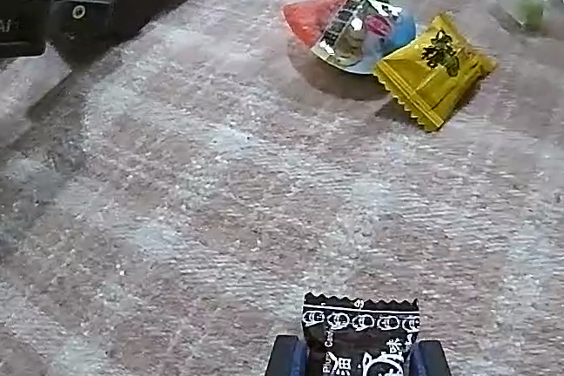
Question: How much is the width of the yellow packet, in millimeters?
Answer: 25

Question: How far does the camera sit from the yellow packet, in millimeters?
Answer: 166

